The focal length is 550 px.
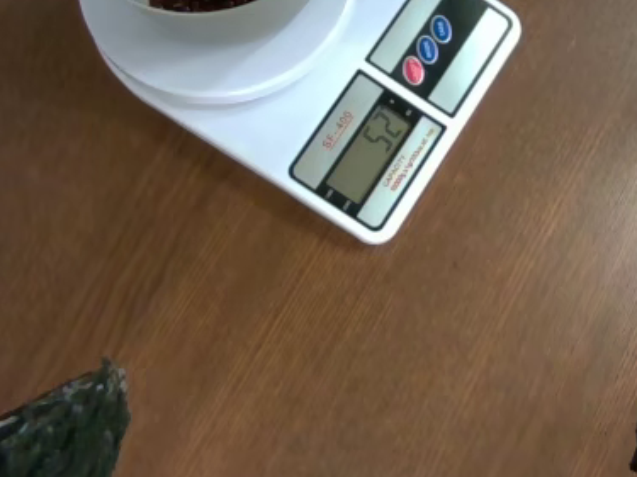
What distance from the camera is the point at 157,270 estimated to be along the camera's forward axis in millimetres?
304

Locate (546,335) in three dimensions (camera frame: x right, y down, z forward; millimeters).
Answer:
(118, 51, 276)

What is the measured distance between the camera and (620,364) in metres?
0.269

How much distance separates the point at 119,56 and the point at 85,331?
141mm

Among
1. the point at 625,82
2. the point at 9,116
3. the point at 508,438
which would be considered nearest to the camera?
the point at 508,438

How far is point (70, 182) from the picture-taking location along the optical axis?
0.317 m

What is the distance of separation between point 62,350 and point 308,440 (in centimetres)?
13.4

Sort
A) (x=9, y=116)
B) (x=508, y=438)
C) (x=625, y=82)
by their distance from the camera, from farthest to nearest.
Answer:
(x=9, y=116), (x=625, y=82), (x=508, y=438)

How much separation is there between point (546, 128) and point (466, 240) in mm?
79

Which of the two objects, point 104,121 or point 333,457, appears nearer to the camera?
point 333,457

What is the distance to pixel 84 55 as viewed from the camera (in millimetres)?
330

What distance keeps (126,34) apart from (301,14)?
0.286ft

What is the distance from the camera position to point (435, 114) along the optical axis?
0.932 feet

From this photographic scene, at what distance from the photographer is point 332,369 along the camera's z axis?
286 mm

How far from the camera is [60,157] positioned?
0.321 meters

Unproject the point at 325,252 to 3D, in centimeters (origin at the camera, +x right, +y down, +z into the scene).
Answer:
(0.5, 0.7, 29.6)

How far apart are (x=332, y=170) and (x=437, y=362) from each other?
11.2cm

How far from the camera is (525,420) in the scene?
27.1cm

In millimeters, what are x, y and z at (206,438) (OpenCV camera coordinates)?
(-54, 99, 287)

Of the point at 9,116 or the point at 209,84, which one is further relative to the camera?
the point at 9,116

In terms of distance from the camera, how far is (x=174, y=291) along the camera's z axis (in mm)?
301

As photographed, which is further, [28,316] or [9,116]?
[9,116]

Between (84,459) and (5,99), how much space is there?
29.9 cm
